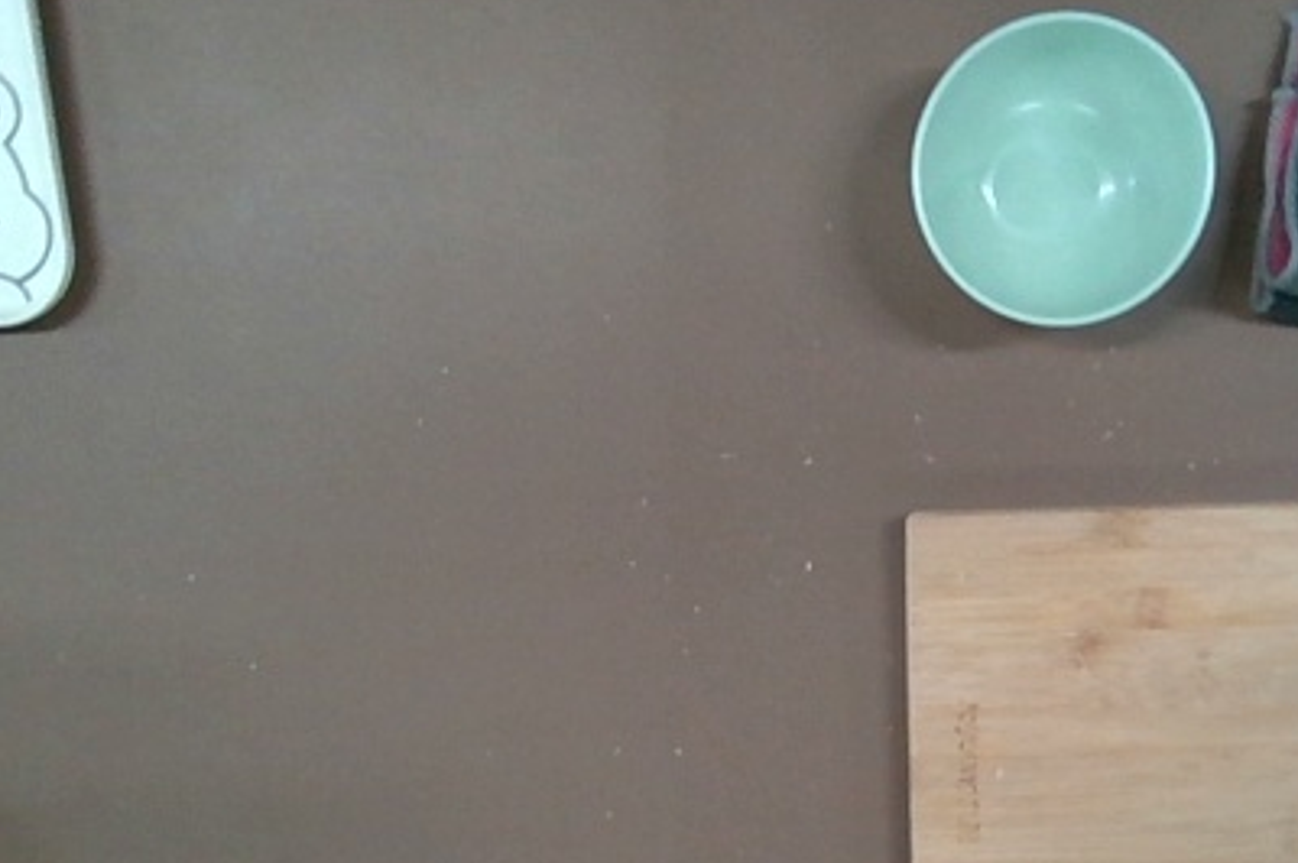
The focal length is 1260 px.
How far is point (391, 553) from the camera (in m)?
0.584
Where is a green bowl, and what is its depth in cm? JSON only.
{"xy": [1065, 137], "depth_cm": 53.0}
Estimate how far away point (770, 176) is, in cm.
55.1
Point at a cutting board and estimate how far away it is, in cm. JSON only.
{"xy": [1173, 760], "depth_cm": 58.3}
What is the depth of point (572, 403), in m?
0.571
